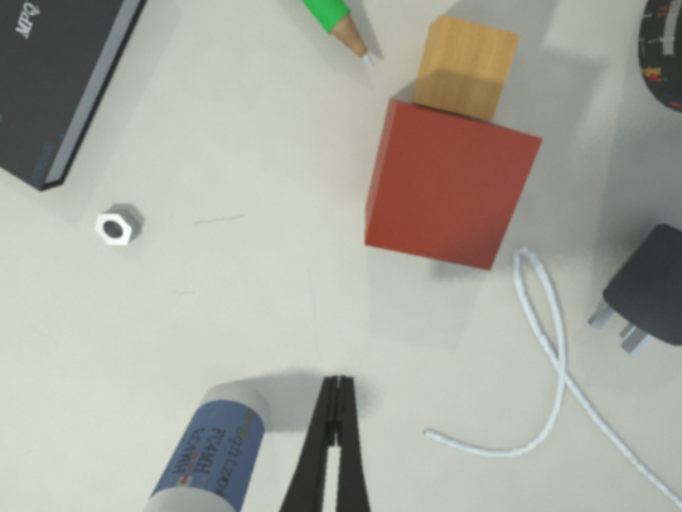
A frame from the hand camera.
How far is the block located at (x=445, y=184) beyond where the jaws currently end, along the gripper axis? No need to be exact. 1 inch
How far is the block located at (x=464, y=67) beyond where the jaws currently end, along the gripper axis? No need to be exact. 2 inches
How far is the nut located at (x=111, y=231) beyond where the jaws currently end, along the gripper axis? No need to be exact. 3 inches
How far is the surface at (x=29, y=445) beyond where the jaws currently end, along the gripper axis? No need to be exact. 3 inches
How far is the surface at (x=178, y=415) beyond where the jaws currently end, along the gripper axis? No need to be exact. 3 inches
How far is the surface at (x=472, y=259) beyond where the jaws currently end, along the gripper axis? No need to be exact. 1 inch
